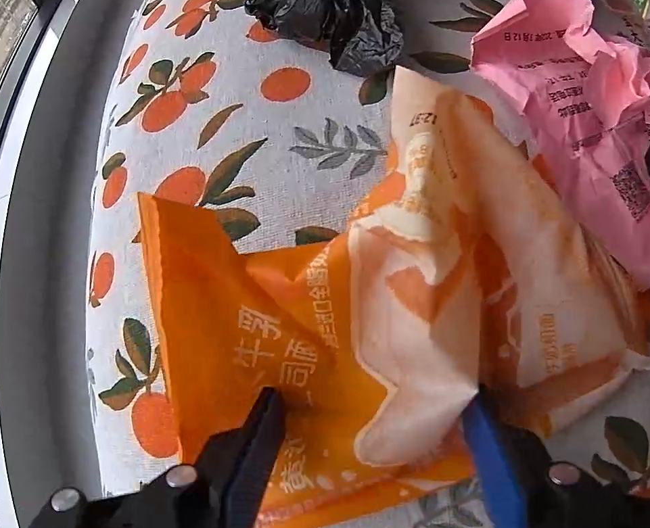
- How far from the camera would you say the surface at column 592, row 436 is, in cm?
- 10.3 cm.
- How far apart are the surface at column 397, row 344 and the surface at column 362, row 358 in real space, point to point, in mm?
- 10 mm.
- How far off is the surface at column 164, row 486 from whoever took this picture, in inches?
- 2.7 in.
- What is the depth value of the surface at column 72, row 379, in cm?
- 80.7 cm.
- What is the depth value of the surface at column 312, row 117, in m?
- 0.154 m.
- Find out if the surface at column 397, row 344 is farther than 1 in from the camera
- Yes.
